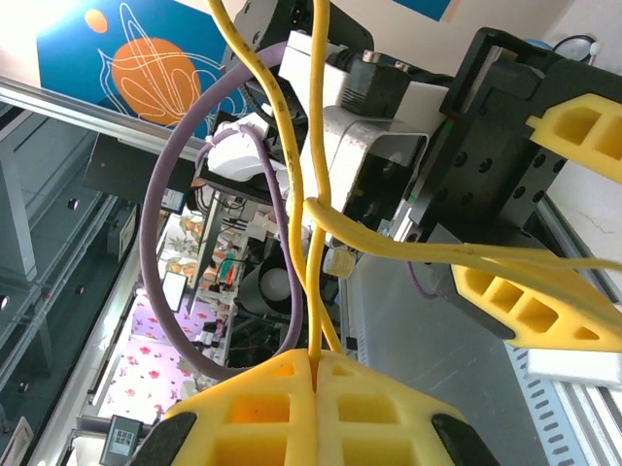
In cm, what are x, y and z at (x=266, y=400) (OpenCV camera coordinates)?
(-0.8, 3.2, 7.2)

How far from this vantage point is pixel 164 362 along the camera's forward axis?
3.885 metres

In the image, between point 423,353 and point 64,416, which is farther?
point 64,416

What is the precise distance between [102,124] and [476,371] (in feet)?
2.487

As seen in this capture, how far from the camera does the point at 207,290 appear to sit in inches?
133.60

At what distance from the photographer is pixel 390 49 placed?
0.627 meters

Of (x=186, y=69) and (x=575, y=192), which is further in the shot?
(x=186, y=69)

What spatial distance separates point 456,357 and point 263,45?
19.72 inches

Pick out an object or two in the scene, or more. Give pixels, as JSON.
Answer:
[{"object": "yellow cables", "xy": [316, 146]}]

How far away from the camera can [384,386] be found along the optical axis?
0.072 metres

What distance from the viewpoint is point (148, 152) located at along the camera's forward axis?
2.894 ft

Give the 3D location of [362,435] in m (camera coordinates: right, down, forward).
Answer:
(0.008, 0.031, 0.058)

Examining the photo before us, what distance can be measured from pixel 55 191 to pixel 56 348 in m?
1.972

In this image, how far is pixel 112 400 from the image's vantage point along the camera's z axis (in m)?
3.587

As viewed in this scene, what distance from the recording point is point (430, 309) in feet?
2.063

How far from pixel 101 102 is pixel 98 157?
0.188 metres

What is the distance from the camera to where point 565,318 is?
129mm
